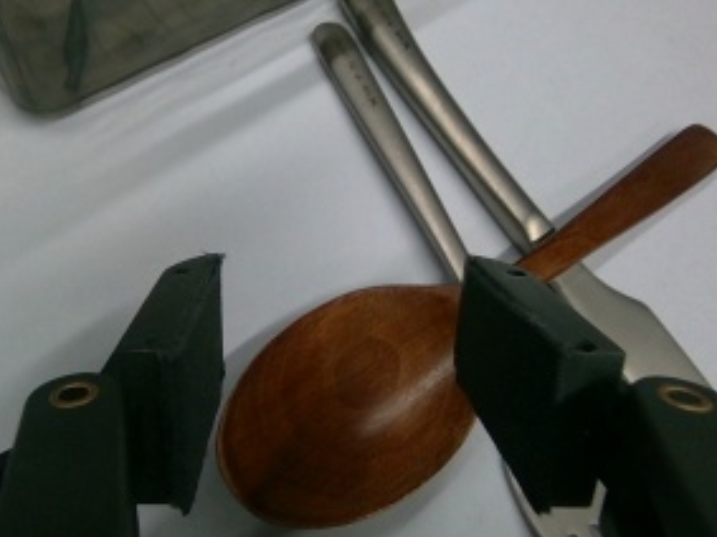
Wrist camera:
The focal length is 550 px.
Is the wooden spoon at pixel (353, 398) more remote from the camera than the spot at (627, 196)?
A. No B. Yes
A.
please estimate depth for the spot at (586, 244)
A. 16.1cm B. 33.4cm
A.
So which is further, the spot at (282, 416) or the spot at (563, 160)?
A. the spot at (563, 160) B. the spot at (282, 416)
A.
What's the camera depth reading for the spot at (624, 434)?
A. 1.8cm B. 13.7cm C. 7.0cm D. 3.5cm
C.
